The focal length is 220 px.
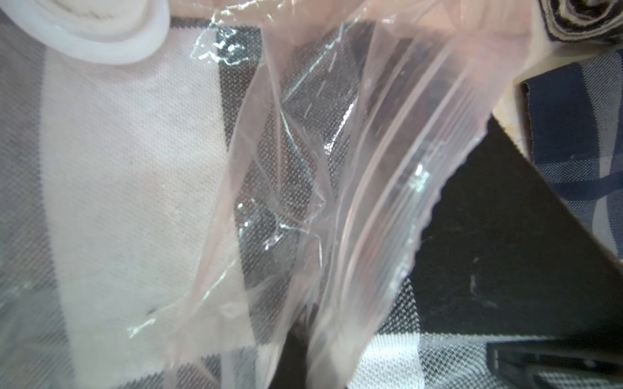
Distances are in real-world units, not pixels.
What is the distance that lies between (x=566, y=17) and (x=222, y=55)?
0.39 meters

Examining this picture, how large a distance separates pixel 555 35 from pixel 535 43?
24mm

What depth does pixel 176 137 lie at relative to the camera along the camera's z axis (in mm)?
122

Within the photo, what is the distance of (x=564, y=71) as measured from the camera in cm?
23.9

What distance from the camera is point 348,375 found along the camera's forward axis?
72 millimetres

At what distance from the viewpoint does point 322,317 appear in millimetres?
84

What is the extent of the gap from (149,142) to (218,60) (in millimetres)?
59

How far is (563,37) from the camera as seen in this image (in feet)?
0.85

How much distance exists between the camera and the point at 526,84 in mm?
249

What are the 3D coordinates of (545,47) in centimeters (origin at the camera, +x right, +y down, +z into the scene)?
(29.0, -16.6, 26.7)

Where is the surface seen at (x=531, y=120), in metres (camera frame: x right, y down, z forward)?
(0.252, -0.076, 0.247)

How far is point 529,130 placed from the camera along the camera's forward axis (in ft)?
0.84

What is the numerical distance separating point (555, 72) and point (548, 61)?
0.04m

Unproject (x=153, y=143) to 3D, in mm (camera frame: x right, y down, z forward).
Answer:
(-86, -25, 120)

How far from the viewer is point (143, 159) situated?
118 mm

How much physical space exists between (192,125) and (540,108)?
35.1cm

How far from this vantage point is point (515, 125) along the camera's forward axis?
0.833ft
